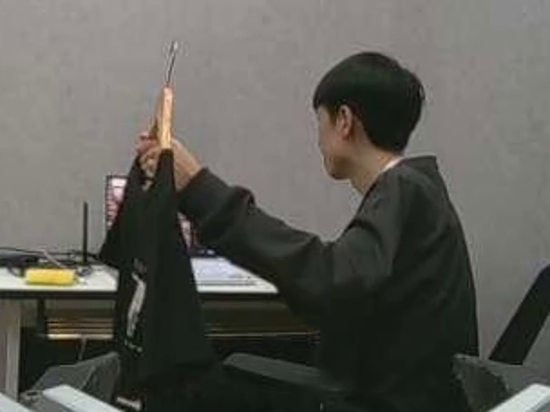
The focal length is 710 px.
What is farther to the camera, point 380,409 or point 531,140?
point 531,140

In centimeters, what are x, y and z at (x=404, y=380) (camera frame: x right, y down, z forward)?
(22.0, 29.8, 121.4)

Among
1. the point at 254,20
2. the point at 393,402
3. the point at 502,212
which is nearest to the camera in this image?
the point at 393,402

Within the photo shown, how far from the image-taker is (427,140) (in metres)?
2.171

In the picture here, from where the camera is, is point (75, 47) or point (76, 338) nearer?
point (76, 338)

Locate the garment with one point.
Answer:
(156, 291)

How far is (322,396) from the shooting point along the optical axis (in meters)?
1.177

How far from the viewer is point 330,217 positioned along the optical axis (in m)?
2.386

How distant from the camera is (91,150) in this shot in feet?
6.948

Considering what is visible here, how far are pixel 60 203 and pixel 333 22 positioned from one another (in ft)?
3.456

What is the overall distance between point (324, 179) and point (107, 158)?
708 mm

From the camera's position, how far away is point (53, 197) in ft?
6.864

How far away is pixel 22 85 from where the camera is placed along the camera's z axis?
2.039 metres

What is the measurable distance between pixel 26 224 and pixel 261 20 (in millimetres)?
967

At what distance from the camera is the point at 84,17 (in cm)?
208.0

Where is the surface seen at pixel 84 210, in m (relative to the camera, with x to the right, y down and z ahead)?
(-0.555, 0.013, 2.042)

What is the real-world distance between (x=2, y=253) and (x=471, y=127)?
51.95 inches

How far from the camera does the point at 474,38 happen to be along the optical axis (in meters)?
1.974
